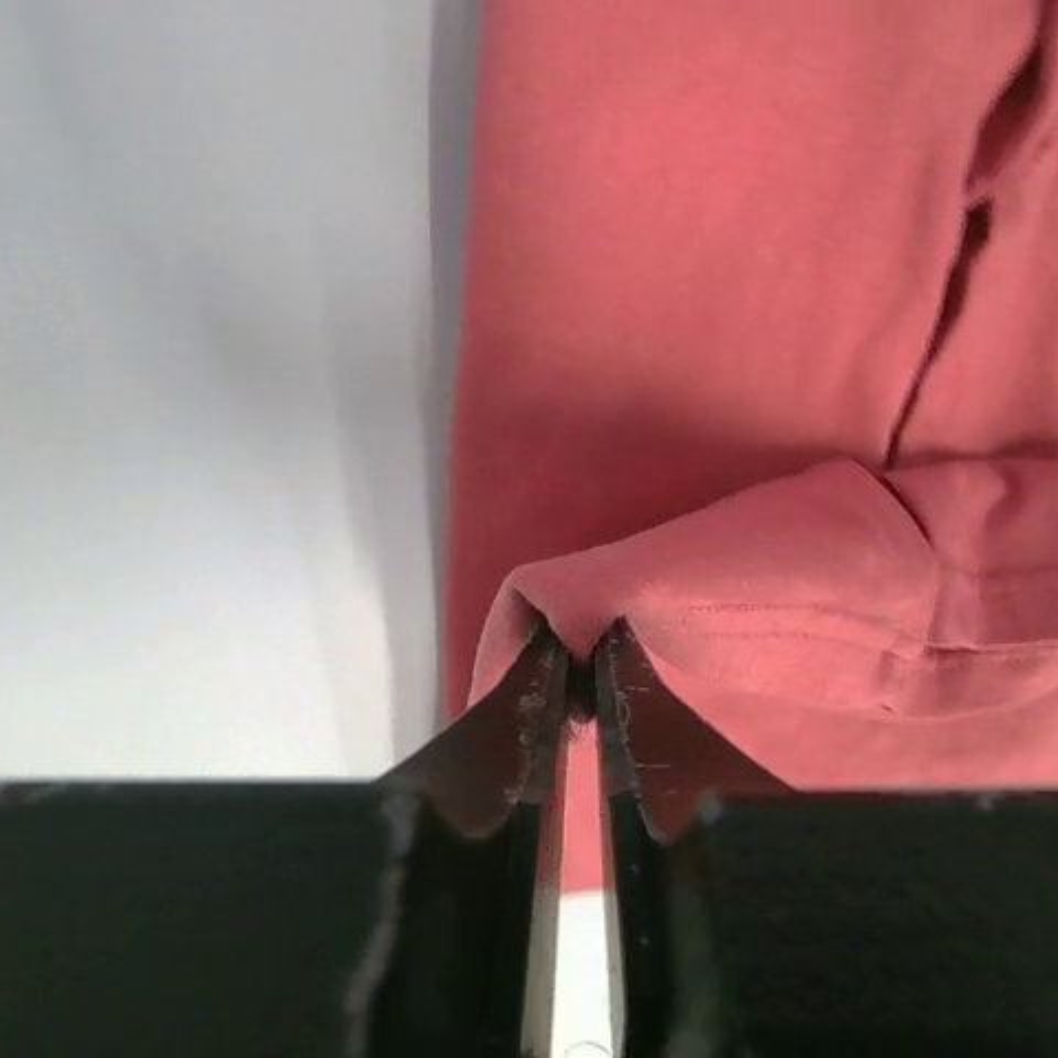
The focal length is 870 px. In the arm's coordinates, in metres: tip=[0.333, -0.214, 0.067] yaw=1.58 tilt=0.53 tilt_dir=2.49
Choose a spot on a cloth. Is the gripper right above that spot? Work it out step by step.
Cloth: at (878, 309)
Where the gripper would land: (507, 520)
Offset right in the image ≈ 0.087 m
Offset up in the image ≈ 0.038 m
Image right, in the arm's axes = (cos(yaw), sin(yaw)) = (cos(1.58), sin(1.58)) = (-0.009, 1.000)
Image up, in the arm's axes = (-sin(yaw), cos(yaw)) = (-1.000, -0.009)
Move = offset right × image right + offset up × image up = 0.087 × (-0.009, 1.000) + 0.038 × (-1.000, -0.009) = (-0.039, 0.087) m
Goal = tip + move = (0.333, -0.214) + (-0.039, 0.087) = (0.294, -0.127) m
Length of the move = √((-0.039)² + 0.087²) = 0.095 m
Lined up (within 0.02 m)? 0.095 ≥ 0.02, so no
